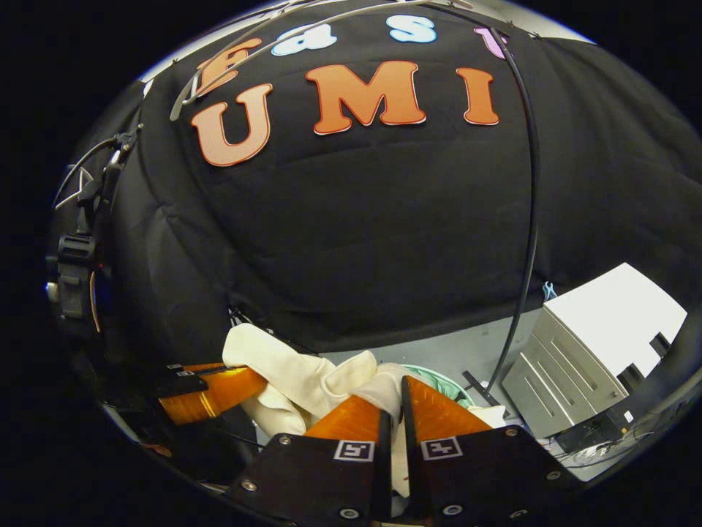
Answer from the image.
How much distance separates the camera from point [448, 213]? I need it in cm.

The distance between the lens and point [448, 213] is 82.7 centimetres.

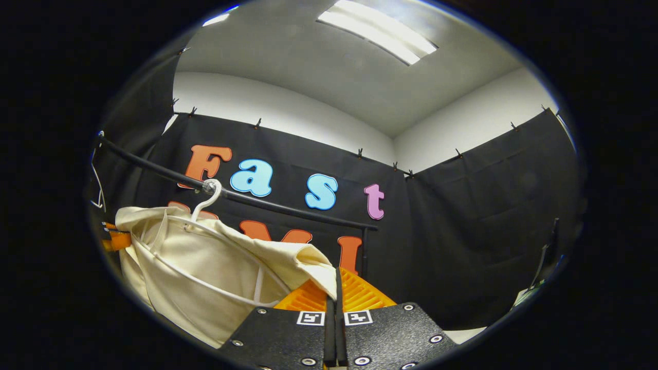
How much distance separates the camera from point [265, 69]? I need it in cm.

The distance between the lens and point [265, 69] is 151.1 centimetres.

